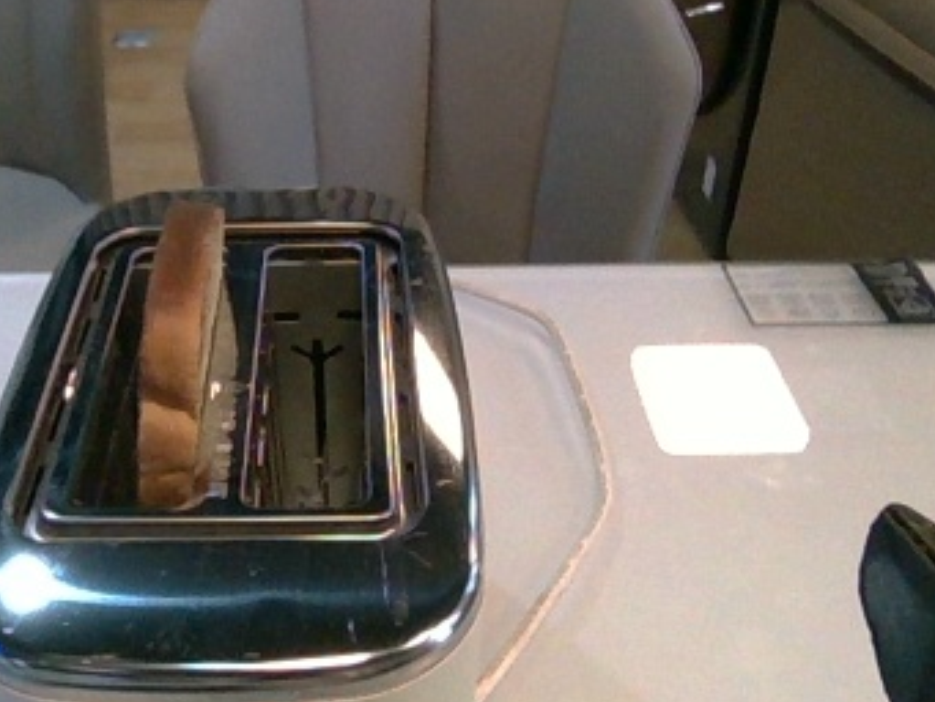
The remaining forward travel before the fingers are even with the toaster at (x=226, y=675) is 0.112 meters.
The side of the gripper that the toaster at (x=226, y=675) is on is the left.
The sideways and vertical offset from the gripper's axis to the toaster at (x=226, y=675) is 0.032 meters to the left and 0.150 meters down.
